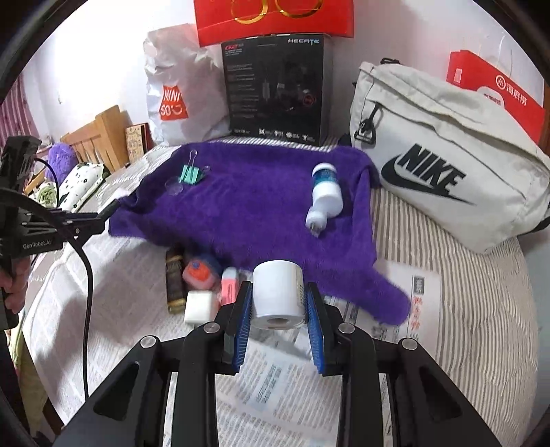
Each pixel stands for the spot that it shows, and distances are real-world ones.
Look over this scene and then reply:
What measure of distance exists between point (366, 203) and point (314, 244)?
0.077 meters

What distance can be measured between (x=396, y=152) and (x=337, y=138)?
0.741 ft

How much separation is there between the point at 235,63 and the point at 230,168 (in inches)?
9.16

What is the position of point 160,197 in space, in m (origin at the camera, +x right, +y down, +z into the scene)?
(-0.195, -0.059, 0.302)

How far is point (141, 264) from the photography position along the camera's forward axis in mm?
220

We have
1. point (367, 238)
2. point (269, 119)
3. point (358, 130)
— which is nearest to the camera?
point (367, 238)

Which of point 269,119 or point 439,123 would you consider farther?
point 269,119

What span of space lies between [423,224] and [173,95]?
0.514 meters

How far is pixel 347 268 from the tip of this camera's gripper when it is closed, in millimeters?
66

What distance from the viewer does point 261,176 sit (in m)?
0.321

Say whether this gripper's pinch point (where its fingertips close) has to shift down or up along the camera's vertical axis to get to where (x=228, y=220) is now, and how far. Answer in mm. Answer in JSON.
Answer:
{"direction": "up", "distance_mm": 53}

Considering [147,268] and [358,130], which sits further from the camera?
[358,130]

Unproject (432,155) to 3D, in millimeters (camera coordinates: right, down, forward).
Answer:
(196, -100, 205)

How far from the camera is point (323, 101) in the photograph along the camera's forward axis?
338 mm

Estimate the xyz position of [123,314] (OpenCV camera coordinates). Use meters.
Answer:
(-0.170, 0.088, 0.172)

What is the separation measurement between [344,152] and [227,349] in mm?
315

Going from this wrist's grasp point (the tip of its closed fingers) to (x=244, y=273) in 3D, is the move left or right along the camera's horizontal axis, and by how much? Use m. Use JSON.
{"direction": "left", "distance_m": 0.036}

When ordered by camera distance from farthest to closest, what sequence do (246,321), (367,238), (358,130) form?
(358,130)
(367,238)
(246,321)

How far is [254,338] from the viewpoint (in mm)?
166

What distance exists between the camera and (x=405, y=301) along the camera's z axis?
6.10 inches

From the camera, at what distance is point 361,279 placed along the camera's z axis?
16.2 cm

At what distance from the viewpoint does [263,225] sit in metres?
0.249

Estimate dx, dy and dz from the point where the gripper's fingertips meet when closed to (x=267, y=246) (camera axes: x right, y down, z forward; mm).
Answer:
(-13, -23, 99)

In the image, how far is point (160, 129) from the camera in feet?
1.362

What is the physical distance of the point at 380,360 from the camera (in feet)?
0.207

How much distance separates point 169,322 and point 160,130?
46.2 cm
